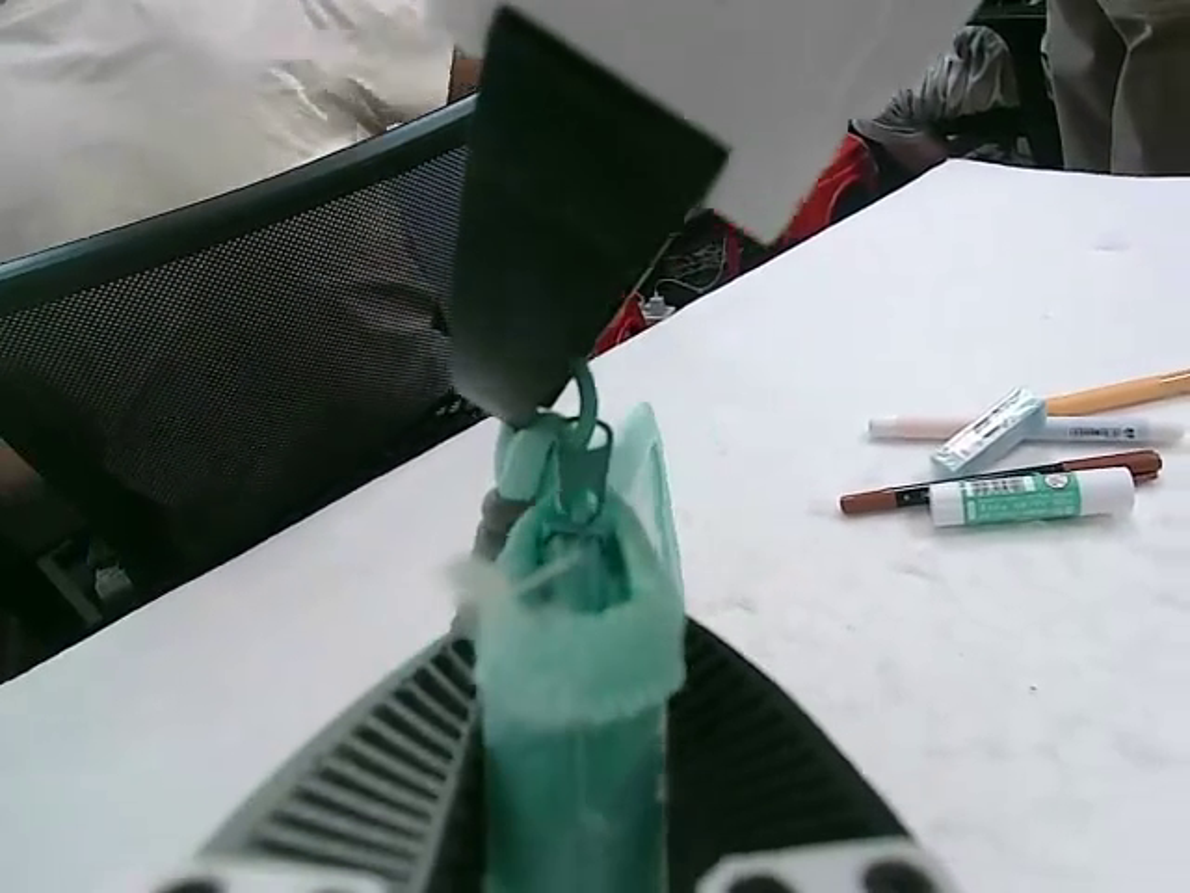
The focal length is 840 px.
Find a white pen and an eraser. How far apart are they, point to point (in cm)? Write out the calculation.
White pen: pixel (1064, 428), depth ≈ 40.6 cm
Eraser: pixel (990, 438), depth ≈ 40.4 cm
Difference across the image ≈ 3.7 cm
Depth difference = 40.6 - 40.4 = 0.2 cm
Straight-line distance = √(difference across the image² + depth difference²) = √(3.7² + 0.2²) = 3.7 cm
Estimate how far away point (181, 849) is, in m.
0.35
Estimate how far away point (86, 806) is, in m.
0.39
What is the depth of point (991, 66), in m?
1.64
